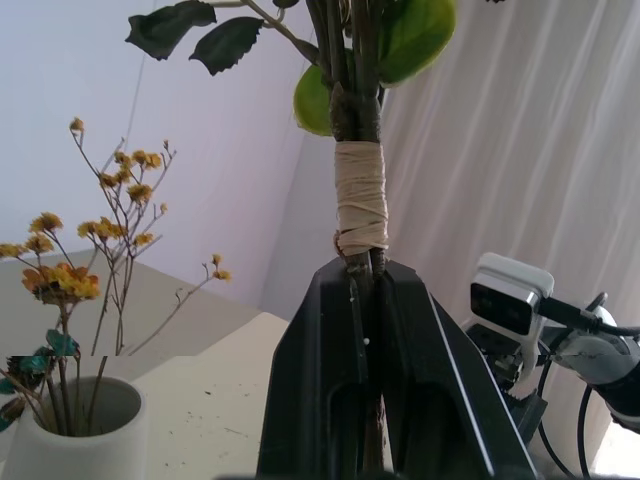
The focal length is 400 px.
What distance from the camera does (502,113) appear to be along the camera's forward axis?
1156 millimetres

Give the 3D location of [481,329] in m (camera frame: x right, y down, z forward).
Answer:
(0.112, 0.060, 0.272)

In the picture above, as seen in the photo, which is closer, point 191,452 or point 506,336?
point 506,336

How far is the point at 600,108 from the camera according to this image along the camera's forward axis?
105.1 centimetres

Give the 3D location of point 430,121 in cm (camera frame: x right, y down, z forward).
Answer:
(34.8, -38.1, 123.7)

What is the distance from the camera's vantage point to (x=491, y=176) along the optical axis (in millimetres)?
1183

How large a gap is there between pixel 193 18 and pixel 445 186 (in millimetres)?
1201

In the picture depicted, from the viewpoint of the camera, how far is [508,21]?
3.687 ft

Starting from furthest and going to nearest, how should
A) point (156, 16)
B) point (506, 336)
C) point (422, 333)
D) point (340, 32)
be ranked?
point (506, 336), point (156, 16), point (340, 32), point (422, 333)

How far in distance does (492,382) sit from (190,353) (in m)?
0.55

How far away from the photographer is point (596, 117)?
3.468 ft

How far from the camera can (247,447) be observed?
40.3cm

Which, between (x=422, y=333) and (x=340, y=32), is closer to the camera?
(x=422, y=333)

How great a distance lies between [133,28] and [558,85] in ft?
4.15

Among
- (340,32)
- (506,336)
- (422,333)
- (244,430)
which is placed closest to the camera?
(422,333)

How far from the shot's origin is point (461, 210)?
1.23m

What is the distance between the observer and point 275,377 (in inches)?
2.52

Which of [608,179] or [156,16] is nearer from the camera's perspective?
[156,16]

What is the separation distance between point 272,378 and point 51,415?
0.22 meters

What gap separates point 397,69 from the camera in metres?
0.10

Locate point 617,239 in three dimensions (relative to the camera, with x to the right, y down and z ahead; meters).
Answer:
(0.808, -0.008, 1.056)

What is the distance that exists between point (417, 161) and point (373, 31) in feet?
4.02

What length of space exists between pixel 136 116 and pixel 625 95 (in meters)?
1.22
